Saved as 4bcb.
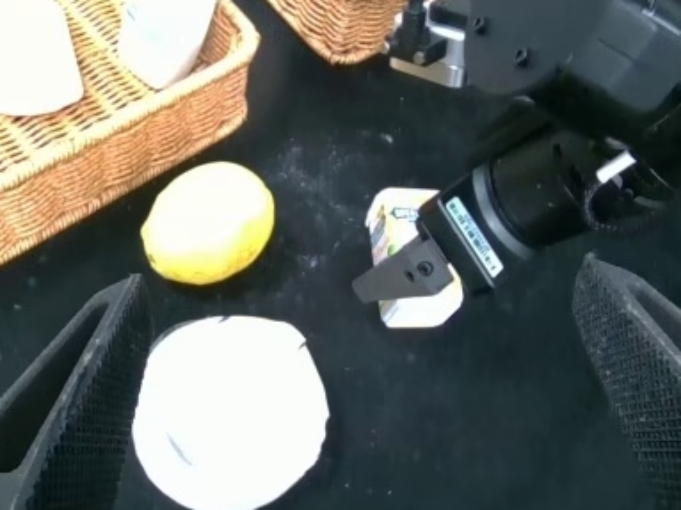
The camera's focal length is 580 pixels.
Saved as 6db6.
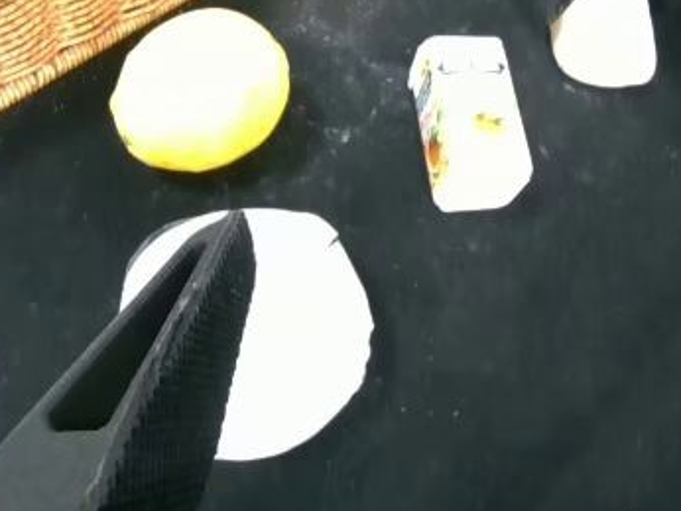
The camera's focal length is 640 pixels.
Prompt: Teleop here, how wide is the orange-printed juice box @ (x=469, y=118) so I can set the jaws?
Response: Roughly 2.0 inches.

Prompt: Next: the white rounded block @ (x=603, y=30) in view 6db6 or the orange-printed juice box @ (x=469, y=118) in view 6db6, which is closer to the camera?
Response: the orange-printed juice box

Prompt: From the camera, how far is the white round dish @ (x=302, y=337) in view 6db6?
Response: Around 10.4 inches.

